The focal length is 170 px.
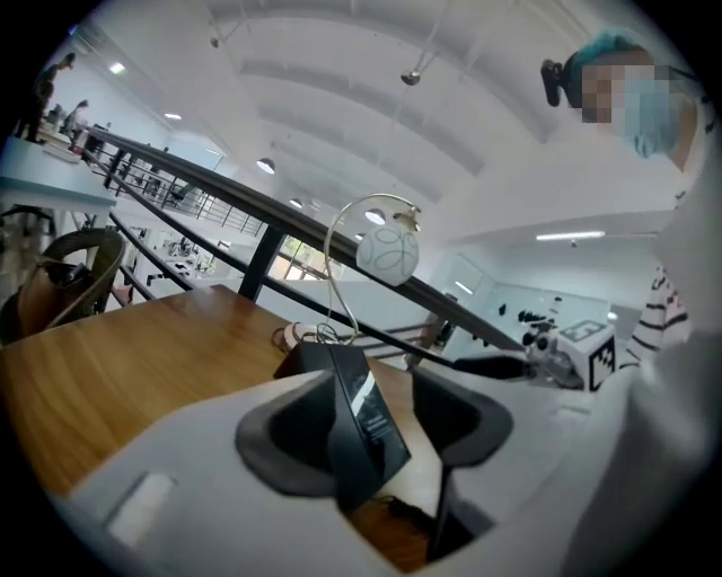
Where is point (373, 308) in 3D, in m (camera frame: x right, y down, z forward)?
(0.084, 0.292, 2.258)

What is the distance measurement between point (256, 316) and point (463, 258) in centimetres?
403.1

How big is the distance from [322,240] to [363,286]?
175.3 cm

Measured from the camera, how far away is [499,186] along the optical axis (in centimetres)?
196.5

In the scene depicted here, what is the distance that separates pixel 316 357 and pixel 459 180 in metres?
4.119

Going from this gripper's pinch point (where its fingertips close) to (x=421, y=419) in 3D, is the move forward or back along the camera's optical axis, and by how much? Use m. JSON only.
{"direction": "back", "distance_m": 0.036}

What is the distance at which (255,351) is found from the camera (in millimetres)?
265

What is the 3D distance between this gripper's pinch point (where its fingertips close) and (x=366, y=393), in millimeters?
141

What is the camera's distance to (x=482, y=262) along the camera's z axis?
341.9 cm

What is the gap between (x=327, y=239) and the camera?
342 millimetres

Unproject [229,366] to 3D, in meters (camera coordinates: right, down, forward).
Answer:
(-0.203, 0.119, 0.197)

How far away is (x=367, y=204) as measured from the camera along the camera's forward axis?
476.3 centimetres

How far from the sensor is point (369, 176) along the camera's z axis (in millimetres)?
4123

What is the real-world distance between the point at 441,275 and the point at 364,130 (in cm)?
343.4

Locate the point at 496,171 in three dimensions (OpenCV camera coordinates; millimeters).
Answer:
(2140, -1906, 2107)

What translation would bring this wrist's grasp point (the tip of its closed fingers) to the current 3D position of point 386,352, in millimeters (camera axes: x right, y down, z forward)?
(255, 879, 2201)

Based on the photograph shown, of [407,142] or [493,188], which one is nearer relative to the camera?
[493,188]

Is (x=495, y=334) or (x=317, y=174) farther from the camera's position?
(x=317, y=174)

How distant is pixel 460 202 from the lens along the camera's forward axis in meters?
2.922

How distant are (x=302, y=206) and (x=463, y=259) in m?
5.240

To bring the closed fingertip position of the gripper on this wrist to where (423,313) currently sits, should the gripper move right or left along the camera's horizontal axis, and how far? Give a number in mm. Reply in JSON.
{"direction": "right", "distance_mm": 834}

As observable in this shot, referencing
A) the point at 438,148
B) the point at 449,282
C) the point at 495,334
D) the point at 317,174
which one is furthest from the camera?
the point at 317,174

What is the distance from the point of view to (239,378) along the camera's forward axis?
0.192 m

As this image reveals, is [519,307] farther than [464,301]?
No

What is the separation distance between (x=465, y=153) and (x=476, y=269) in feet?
8.181

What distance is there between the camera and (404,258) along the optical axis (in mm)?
314

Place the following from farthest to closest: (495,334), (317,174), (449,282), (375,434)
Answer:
(317,174), (449,282), (495,334), (375,434)
